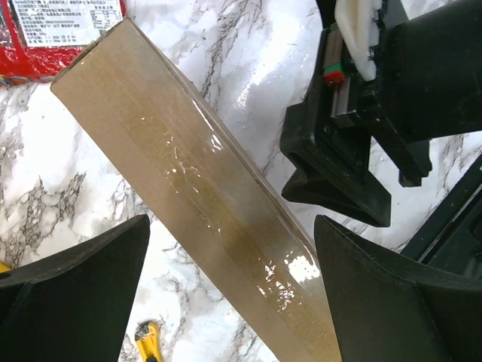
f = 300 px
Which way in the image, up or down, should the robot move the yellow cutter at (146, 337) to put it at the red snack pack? up
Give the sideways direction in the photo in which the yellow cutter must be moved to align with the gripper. right
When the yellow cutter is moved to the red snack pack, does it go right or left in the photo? left
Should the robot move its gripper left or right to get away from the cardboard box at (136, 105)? right
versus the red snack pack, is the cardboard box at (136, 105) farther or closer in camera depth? closer
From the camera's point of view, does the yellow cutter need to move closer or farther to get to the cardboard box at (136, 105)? closer
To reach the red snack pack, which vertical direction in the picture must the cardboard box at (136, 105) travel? up
